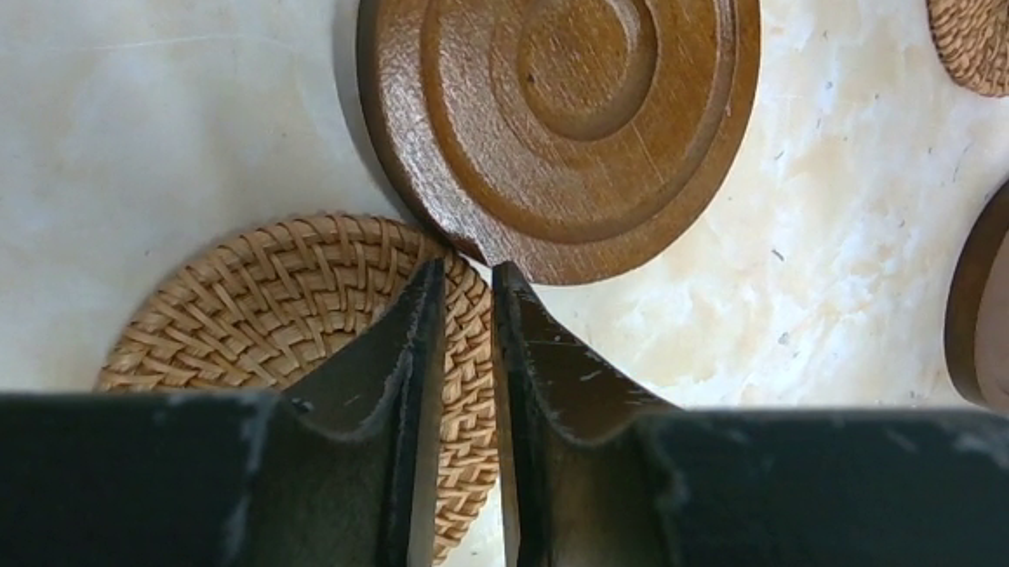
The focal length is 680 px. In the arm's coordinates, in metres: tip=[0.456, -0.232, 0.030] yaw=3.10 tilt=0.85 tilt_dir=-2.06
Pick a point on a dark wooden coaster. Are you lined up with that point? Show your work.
Dark wooden coaster: at (980, 303)
Where the gripper would land, going straight down: (456, 273)
Offset right in the image ≈ 0.226 m
Offset up in the image ≈ -0.039 m
Image right, in the arm's axes = (cos(yaw), sin(yaw)) = (cos(3.10), sin(3.10)) = (-0.999, 0.042)
Image up, in the arm's axes = (-sin(yaw), cos(yaw)) = (-0.042, -0.999)
Move = offset right × image right + offset up × image up = 0.226 × (-0.999, 0.042) + (-0.039) × (-0.042, -0.999) = (-0.224, 0.048) m
Target = tip + move = (0.456, -0.232) + (-0.224, 0.048) = (0.232, -0.184) m
Length of the move = √((-0.224)² + 0.048²) = 0.229 m
Lined up (within 0.02 m)? 0.229 ≥ 0.02, so no
